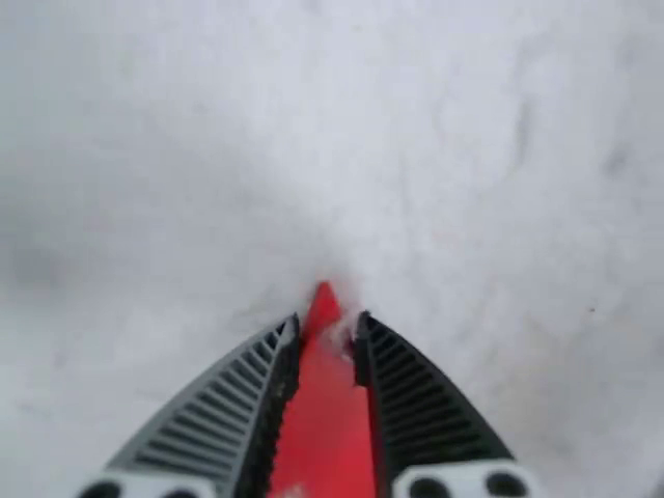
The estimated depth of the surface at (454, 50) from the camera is 10 centimetres.
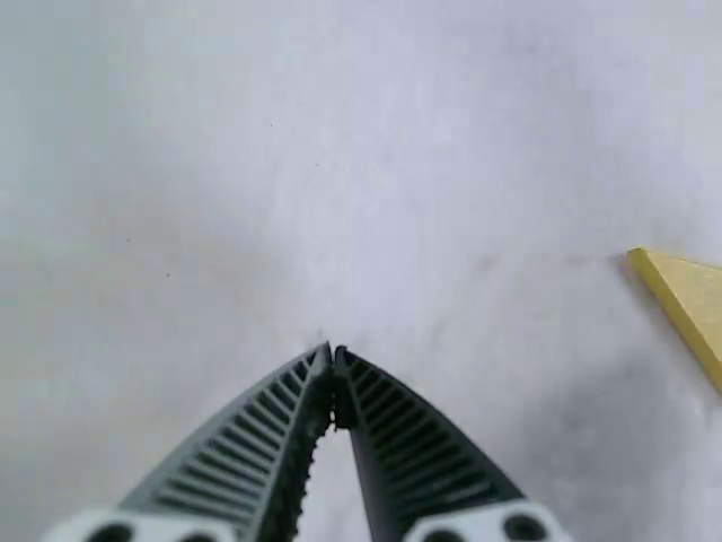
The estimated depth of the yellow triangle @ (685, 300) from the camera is 18 centimetres.
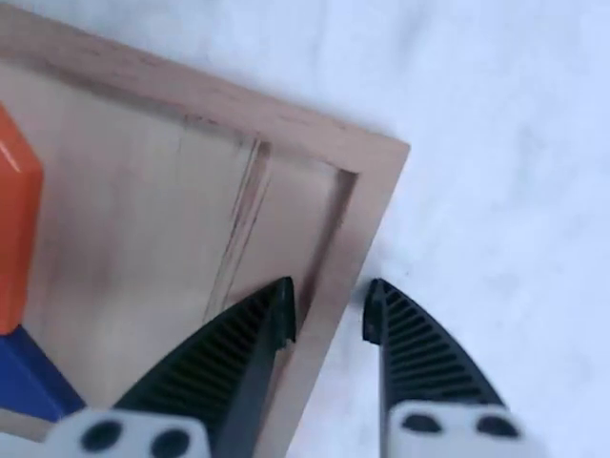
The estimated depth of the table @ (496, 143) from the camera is 11 centimetres.
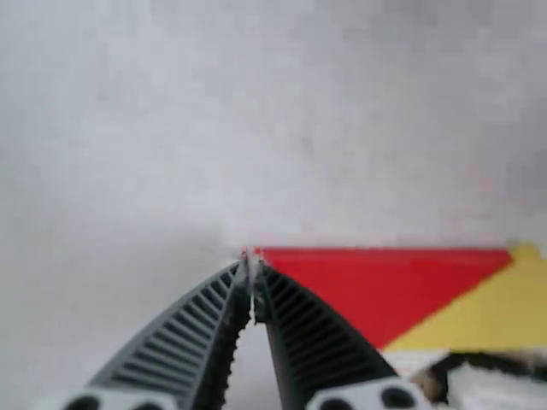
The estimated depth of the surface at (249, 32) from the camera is 11 centimetres.
